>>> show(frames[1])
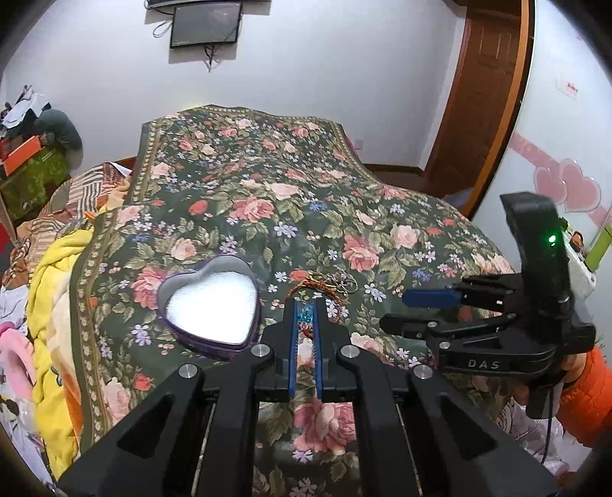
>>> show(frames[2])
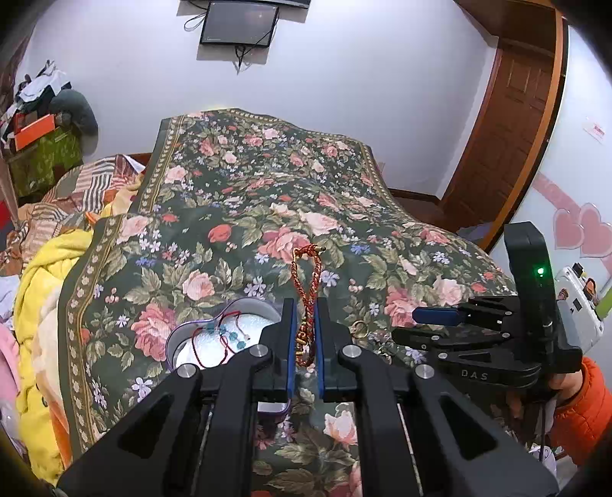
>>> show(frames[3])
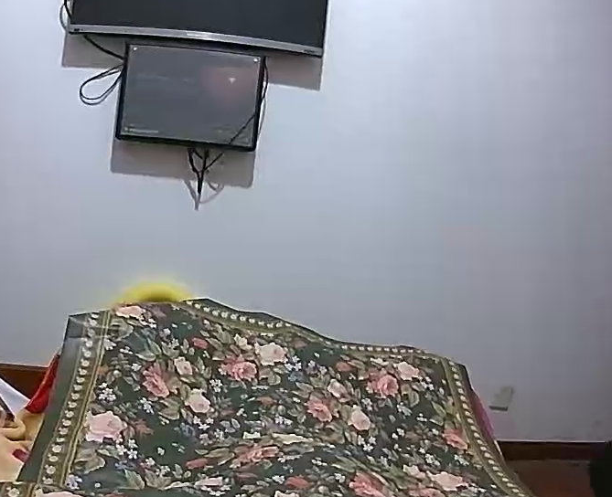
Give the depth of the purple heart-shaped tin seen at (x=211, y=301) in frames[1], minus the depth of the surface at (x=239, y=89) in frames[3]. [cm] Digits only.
-136.1
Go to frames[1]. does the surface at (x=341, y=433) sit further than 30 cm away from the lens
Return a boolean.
False
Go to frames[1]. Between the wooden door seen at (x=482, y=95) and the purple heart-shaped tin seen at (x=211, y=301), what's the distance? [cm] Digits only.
223.2
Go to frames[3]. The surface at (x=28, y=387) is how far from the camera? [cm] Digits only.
99.5
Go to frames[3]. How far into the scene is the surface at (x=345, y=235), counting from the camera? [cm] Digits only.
177.0
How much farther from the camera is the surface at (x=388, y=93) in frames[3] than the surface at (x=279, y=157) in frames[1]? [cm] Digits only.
106.4
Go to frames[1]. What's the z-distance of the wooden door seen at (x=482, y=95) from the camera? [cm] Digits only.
120.9
